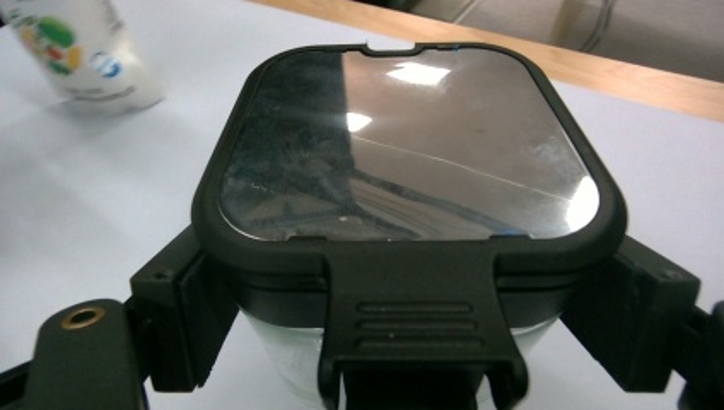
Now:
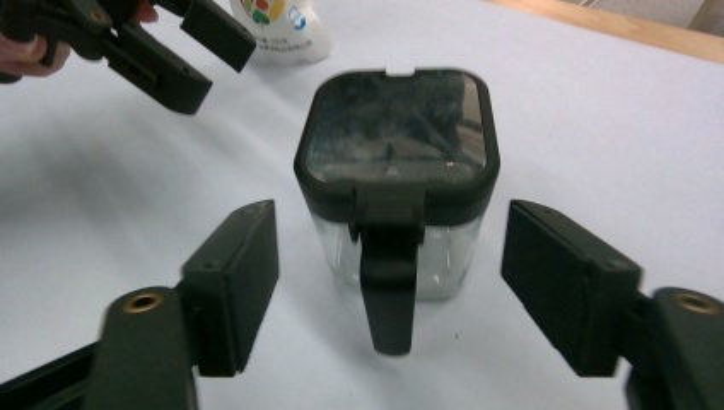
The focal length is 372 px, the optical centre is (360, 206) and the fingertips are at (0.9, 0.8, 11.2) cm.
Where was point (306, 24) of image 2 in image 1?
[122, 69]
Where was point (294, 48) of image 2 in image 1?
[114, 97]
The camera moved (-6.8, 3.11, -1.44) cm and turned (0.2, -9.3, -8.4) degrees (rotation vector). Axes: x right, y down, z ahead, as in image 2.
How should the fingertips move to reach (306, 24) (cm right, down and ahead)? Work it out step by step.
Same point in image 1: (122, 69)
Lens distortion: small
Corrected for the turn = (122, 69) rotated by (-0.2, 9.3, 8.4) degrees = (220, 55)
Parallax in x = 220 - 306 = -86 px
Pixels from centre = 220 - 360 = -140 px
Depth = (focal length · move right - pixels from centre · move ahead) / parallax = (372 · (-6.8) - (-140) · (-1.44)) / (-86) = (-2529.6 - 201.6) / (-86) = -2731.2 / (-86) = 31.8 cm
Right of the camera = (x - centre x) · depth / focal length = (306 - 360) · 31.8 / 372 = -4.6 cm
Down from the camera = (y - centre y) · depth / focal length = (24 - 206) · 31.8 / 372 = -15.6 cm
Offset = (right, down, depth) - fingertips = (-4.6, -15.6, 31.8) - (0.9, 0.8, 11.2) = (-5.5, -16.4, 20.6) cm
Would the fingertips close on that exact spot? no
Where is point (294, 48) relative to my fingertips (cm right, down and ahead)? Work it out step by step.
Same point in image 1: (114, 97)
Lens distortion: small
Corrected for the turn = (114, 97) rotated by (-0.2, 9.3, 8.4) degrees = (209, 80)
Parallax in x = 209 - 294 = -85 px
Pixels from centre = 209 - 360 = -151 px
Depth = (focal length · move right - pixels from centre · move ahead) / parallax = (372 · (-6.8) - (-151) · (-1.44)) / (-85) = (-2529.6 - 217.44) / (-85) = -2747.04 / (-85) = 32.3 cm
Right of the camera = (x - centre x) · depth / focal length = (294 - 360) · 32.3 / 372 = -5.7 cm
Down from the camera = (y - centre y) · depth / focal length = (48 - 206) · 32.3 / 372 = -13.7 cm
Offset = (right, down, depth) - fingertips = (-5.7, -13.7, 32.3) - (0.9, 0.8, 11.2) = (-6.6, -14.5, 21.1) cm
Would the fingertips close on that exact spot? no
